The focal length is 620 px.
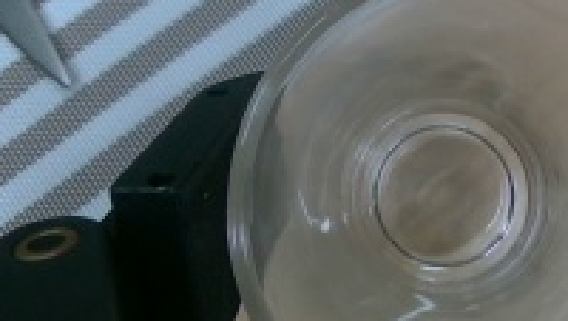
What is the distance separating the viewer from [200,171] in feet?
0.26

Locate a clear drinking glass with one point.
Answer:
(484,194)

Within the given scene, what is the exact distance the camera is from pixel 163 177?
7.8 cm

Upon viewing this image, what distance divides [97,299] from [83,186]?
16.7 cm

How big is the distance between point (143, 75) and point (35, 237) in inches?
6.02

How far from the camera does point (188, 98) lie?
0.22 meters

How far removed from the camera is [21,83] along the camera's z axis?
23.3cm

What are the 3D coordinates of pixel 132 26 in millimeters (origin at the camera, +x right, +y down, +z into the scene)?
(-51, -47, 225)

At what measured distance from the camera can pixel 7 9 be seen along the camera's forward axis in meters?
0.23

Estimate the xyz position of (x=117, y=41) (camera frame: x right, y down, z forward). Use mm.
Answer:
(-56, -42, 226)

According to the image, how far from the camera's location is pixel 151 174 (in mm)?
78

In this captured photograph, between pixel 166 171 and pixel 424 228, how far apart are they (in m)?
0.12

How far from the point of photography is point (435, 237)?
0.18 m

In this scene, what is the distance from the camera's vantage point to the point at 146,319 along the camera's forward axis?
8.2cm
